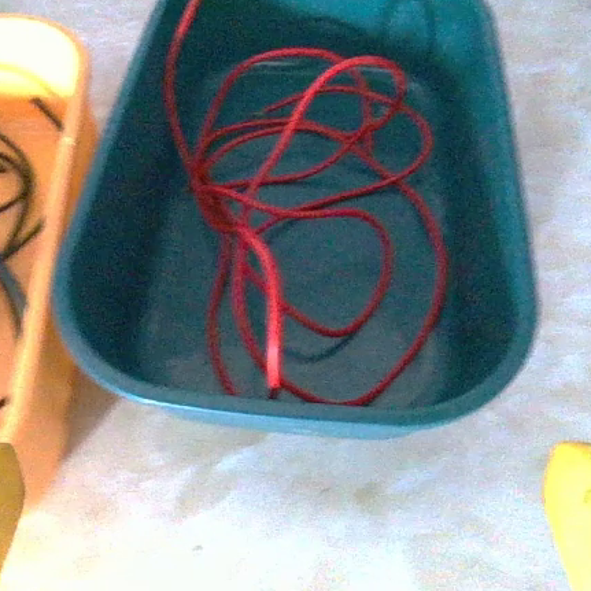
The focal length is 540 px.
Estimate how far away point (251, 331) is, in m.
0.24
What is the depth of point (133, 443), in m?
0.22
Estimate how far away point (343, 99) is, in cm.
31.9
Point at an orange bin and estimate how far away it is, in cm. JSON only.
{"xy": [50, 70], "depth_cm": 27.8}
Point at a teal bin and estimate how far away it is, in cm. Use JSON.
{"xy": [487, 180], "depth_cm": 22.5}
